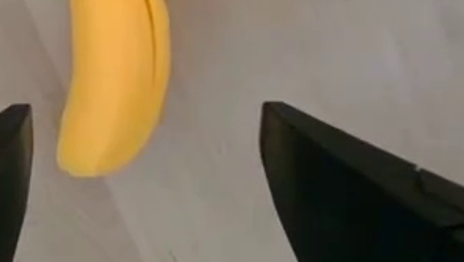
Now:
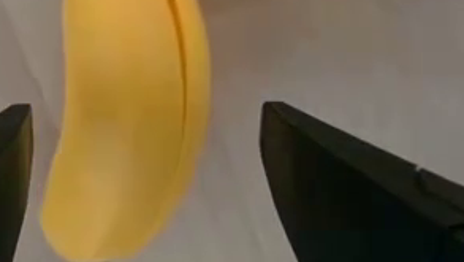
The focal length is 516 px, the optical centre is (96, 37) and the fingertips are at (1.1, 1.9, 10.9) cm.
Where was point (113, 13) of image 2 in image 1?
[105, 3]
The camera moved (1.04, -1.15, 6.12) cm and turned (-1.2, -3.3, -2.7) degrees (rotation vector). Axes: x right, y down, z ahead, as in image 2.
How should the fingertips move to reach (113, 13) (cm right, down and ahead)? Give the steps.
Match in image 1: (105, 3)
Lens distortion: small
Without the rotation = (105, 3) rotated by (1.2, 3.3, 2.7) degrees = (137, -7)
Disparity in x = 137 - 113 = 24 px
Pixels from centre = 137 - 96 = 41 px
Depth = (focal length * move right - pixels from centre * move ahead) / disparity = (516 * 1.04 - 41 * 6.12) / 24 = (536.64 - 250.92) / 24 = 285.72 / 24 = 11.9 cm
Right of the camera = (x - centre x) * depth / focal length = (113 - 96) * 11.9 / 516 = 0.4 cm
Down from the camera = (y - centre y) * depth / focal length = (13 - 37) * 11.9 / 516 = -0.6 cm
Offset = (right, down, depth) - fingertips = (0.4, -0.6, 11.9) - (1.1, 1.9, 10.9) = (-0.7, -2.5, 1.0) cm
Between the fingers? no
